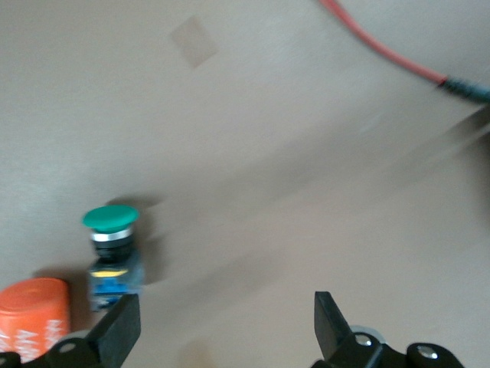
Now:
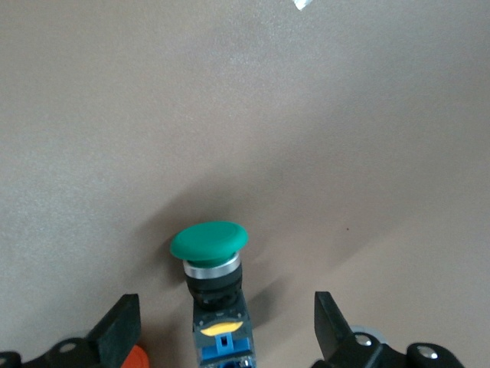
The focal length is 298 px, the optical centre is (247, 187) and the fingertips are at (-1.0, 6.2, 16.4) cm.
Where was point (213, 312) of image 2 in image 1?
[108, 263]
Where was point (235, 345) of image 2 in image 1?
[119, 287]
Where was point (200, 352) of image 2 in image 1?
[93, 288]
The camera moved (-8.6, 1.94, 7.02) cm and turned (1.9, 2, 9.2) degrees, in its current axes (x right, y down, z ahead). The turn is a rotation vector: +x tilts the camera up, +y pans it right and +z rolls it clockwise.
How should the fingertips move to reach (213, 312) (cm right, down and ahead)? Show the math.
Same point in image 1: (108, 263)
Lens distortion: small
With the camera's turn undone = (108, 263) rotated by (-1.9, -2, -9.2) degrees = (109, 298)
Shift in x = 109 − 213 = -104 px
Pixels from centre = 109 − 247 = -138 px
Depth = (focal length × move right − pixels from centre × move ahead) / shift = (298 × (-8.6) − (-138) × 7.02) / (-104) = (-2562.8 − (-968.76)) / (-104) = -1594.04 / (-104) = 15.3 cm
Right of the camera = (x − centre x) × depth / focal length = (213 − 247) × 15.3 / 298 = -1.7 cm
Down from the camera = (y − centre y) × depth / focal length = (312 − 187) × 15.3 / 298 = 6.4 cm
From the fingertips = (right, down, depth) − fingertips = (-1.7, 6.4, 15.3) − (-1.0, 6.2, 16.4) = (-0.7, 0.2, -1.1) cm
Between the fingers? yes
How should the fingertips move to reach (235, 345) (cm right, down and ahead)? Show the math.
Same point in image 1: (119, 287)
Lens distortion: small
With the camera's turn undone = (119, 287) rotated by (-1.9, -2, -9.2) degrees = (124, 320)
Shift in x = 124 − 235 = -111 px
Pixels from centre = 124 − 247 = -123 px
Depth = (focal length × move right − pixels from centre × move ahead) / shift = (298 × (-8.6) − (-123) × 7.02) / (-111) = (-2562.8 − (-863.46)) / (-111) = -1699.34 / (-111) = 15.3 cm
Right of the camera = (x − centre x) × depth / focal length = (235 − 247) × 15.3 / 298 = -0.6 cm
Down from the camera = (y − centre y) × depth / focal length = (345 − 187) × 15.3 / 298 = 8.1 cm
From the fingertips = (right, down, depth) − fingertips = (-0.6, 8.1, 15.3) − (-1.0, 6.2, 16.4) = (0.4, 1.9, -1.1) cm
Between the fingers? no
